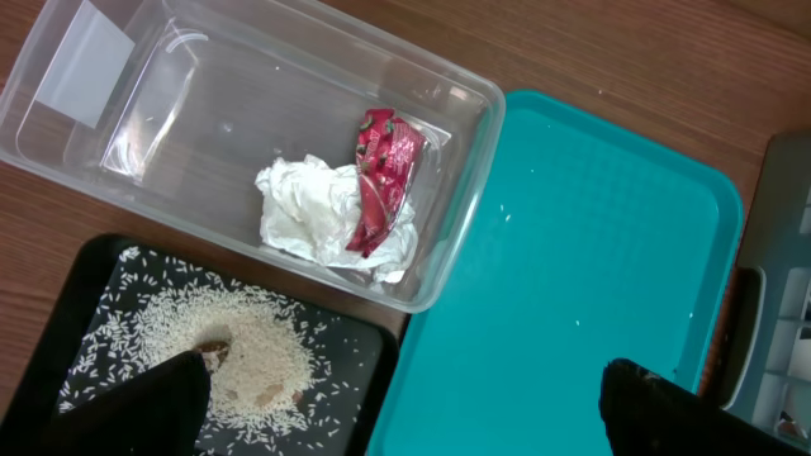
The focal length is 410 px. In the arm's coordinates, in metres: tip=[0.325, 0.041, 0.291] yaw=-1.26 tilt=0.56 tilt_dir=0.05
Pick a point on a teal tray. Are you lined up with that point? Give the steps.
Teal tray: at (587, 283)
Where the gripper would land: (357, 295)
Gap right in the image ≈ 0.236 m
Gap up in the image ≈ 0.008 m
Image right, in the arm's axes = (cos(yaw), sin(yaw)) = (cos(-1.26), sin(-1.26)) = (0.306, -0.952)
Image up, in the arm's axes = (-sin(yaw), cos(yaw)) = (0.952, 0.306)
Move = gap right × image right + gap up × image up = 0.236 × (0.306, -0.952) + 0.008 × (0.952, 0.306) = (0.080, -0.222) m
New position = tip + move = (0.325, 0.041) + (0.080, -0.222) = (0.405, -0.181) m
Distance to move = √(0.080² + (-0.222)²) = 0.236 m
Lined up (within 0.02 m)? 0.236 ≥ 0.02, so no
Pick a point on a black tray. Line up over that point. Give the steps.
Black tray: at (356, 341)
Where the gripper would land: (357, 295)
Gap right in the image ≈ 0.003 m
Gap up in the image ≈ -0.046 m
Image right, in the arm's axes = (cos(yaw), sin(yaw)) = (cos(-1.26), sin(-1.26)) = (0.306, -0.952)
Image up, in the arm's axes = (-sin(yaw), cos(yaw)) = (0.952, 0.306)
Move = gap right × image right + gap up × image up = 0.003 × (0.306, -0.952) + (-0.046) × (0.952, 0.306) = (-0.043, -0.017) m
New position = tip + move = (0.325, 0.041) + (-0.043, -0.017) = (0.282, 0.024) m
Distance to move = √((-0.043)² + (-0.017)²) = 0.046 m
Lined up already (within 0.02 m)? 0.046 ≥ 0.02, so no
